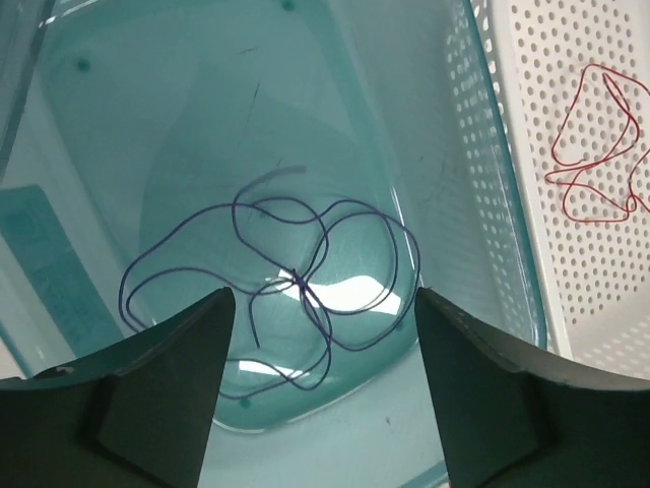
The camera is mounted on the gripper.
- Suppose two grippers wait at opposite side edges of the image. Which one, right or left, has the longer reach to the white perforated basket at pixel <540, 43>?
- left
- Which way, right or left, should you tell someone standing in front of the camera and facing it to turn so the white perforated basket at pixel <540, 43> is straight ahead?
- left
